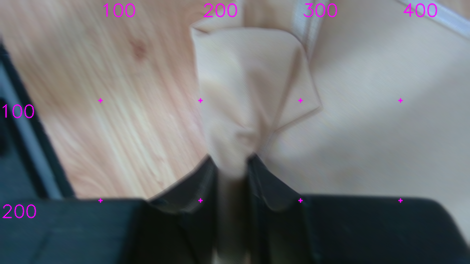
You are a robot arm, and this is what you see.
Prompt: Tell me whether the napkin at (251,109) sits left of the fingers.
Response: Nope

